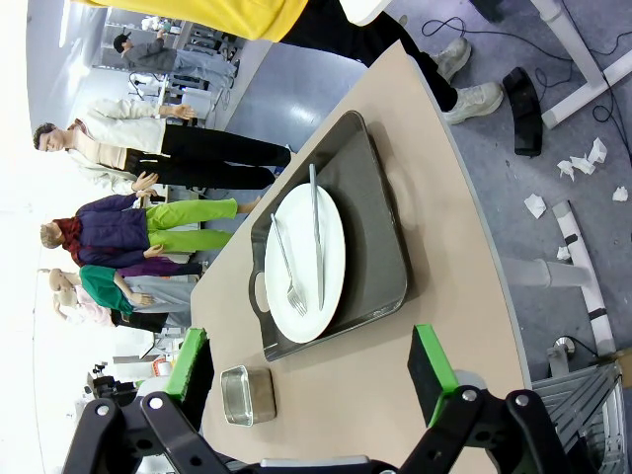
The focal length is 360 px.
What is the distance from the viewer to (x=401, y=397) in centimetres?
39.5

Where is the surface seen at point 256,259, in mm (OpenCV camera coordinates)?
(-128, 34, 752)

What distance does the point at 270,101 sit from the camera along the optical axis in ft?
9.947

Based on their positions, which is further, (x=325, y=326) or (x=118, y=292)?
(x=118, y=292)

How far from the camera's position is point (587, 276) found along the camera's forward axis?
2.980 feet

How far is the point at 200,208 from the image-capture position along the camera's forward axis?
8.561ft

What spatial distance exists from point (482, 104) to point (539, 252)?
609 mm

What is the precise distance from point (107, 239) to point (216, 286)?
1.835 meters

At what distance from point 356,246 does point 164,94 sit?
4.339 m

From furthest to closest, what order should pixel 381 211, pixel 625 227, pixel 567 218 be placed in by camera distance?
pixel 567 218 → pixel 625 227 → pixel 381 211

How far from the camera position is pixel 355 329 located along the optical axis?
0.483 meters

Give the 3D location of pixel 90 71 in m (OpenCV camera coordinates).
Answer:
(-3.271, -2.482, 4.005)

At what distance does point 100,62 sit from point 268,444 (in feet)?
17.855

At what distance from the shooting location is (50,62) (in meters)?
3.157

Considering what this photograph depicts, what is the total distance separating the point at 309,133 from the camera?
2.374 metres

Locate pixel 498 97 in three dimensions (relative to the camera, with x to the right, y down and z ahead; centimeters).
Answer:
(70.9, -57.1, 119.2)

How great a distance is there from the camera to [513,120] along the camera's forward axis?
1.183 meters

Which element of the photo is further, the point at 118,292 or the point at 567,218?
the point at 118,292

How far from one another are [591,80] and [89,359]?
206.45 inches

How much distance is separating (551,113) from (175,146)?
193.4 centimetres

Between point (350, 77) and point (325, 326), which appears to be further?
point (350, 77)

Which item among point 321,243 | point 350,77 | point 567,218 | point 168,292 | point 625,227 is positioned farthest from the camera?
point 168,292

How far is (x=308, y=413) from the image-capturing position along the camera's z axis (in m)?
0.560
